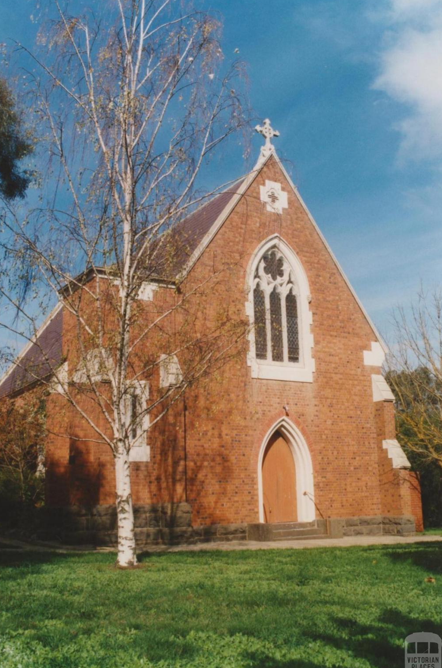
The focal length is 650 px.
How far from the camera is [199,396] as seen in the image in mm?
15815

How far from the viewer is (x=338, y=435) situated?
1840 centimetres

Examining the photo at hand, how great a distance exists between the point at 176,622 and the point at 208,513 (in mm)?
9965

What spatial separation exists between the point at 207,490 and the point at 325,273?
24.7 ft

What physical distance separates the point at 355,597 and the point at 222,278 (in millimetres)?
11358

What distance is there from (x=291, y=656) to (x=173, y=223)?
26.1 feet

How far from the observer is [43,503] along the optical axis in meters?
17.3

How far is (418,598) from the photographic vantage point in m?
7.01

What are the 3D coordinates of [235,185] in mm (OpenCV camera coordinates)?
(448, -4666, 20390)

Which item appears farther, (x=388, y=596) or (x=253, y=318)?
(x=253, y=318)

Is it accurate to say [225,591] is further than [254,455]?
No

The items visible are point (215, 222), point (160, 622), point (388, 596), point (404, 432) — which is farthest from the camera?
point (404, 432)

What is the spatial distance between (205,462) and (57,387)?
17.9 feet

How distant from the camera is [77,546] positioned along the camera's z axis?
45.2ft

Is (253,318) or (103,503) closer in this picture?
(103,503)

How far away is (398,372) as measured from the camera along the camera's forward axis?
2494 cm

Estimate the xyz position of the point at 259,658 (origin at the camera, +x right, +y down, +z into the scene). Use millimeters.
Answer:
(290, 2418, 4833)

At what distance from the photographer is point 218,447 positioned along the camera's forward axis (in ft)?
53.0

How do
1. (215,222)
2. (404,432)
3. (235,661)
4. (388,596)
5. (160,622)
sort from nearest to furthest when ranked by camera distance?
1. (235,661)
2. (160,622)
3. (388,596)
4. (215,222)
5. (404,432)

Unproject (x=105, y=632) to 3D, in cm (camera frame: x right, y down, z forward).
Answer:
(-100, 257, 559)

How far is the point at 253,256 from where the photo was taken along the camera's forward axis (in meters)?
18.1

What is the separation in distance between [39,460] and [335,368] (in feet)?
29.7

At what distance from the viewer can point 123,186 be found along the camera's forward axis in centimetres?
1099
